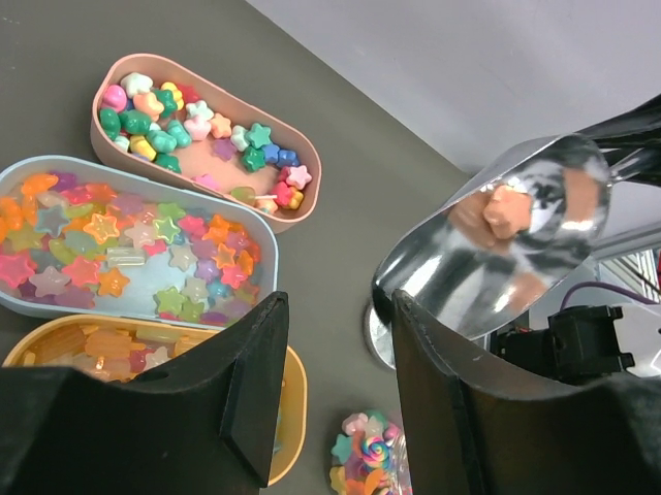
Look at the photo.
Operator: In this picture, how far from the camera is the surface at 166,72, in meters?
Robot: Around 0.335 m
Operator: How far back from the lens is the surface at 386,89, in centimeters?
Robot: Around 57.8 cm
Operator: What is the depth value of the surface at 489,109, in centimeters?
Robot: Around 57.7 cm
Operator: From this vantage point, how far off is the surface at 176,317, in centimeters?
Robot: Around 30.2 cm
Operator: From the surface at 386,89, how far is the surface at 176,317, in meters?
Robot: Around 0.439 m
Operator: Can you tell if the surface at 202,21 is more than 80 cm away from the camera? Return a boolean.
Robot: False
